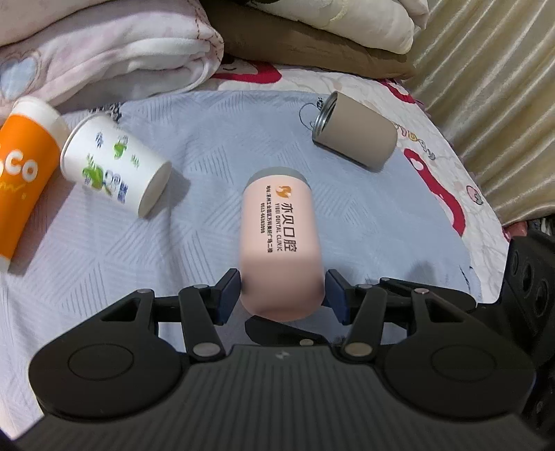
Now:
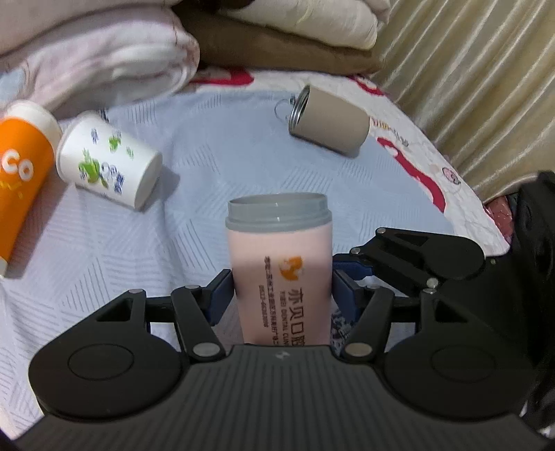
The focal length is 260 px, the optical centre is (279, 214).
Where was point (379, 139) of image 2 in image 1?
[405, 151]
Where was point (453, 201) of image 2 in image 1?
[473, 223]
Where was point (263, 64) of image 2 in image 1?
[292, 62]
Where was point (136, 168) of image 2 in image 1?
[140, 177]
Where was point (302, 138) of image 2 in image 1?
[325, 148]
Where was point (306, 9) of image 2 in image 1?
[341, 8]
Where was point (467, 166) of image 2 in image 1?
[491, 185]
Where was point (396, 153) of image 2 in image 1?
[421, 167]
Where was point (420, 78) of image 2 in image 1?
[452, 89]
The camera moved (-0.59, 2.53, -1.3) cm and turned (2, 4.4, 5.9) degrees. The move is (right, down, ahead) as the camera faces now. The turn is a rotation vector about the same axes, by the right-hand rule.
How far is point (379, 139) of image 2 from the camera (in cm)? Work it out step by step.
Same point in image 1: (405, 151)
Lens distortion: too large to triangulate
Depth by eye ~ 53.8 cm
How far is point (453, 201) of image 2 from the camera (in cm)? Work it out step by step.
Same point in image 1: (473, 223)
Lens distortion: too large to triangulate
Depth by eye ~ 53.3 cm
